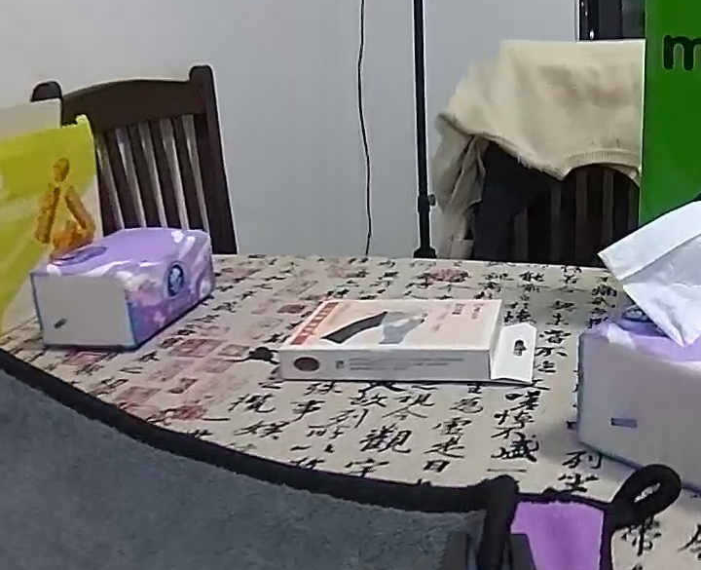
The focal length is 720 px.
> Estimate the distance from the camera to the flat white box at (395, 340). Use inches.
17.2
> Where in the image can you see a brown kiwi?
not in view
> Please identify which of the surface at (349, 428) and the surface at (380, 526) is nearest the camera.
surface at (380, 526)
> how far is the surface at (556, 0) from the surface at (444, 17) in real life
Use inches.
12.1
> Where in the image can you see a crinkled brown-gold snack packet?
no crinkled brown-gold snack packet in view
